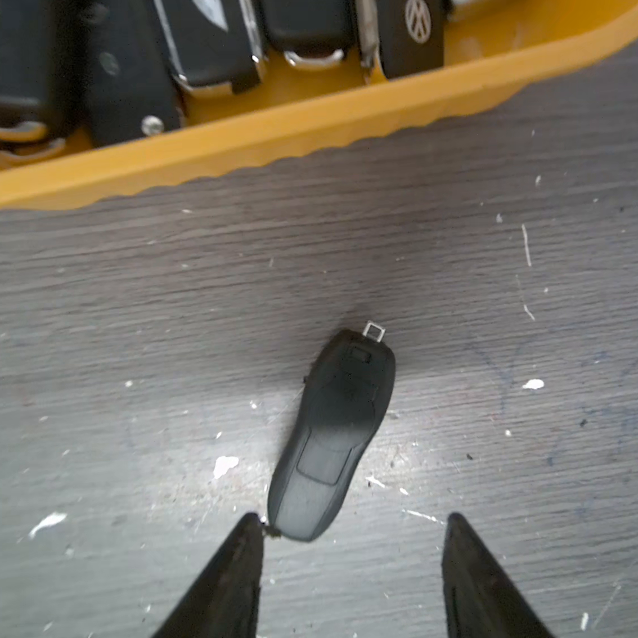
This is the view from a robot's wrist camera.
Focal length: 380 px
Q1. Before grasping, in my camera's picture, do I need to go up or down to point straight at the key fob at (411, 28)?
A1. Up

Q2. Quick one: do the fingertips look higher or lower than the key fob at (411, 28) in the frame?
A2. Lower

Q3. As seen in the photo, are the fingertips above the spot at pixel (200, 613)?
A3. Yes

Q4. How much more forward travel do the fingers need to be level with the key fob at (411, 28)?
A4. 8.0cm

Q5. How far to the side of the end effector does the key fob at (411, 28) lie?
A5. Right by 1.4cm

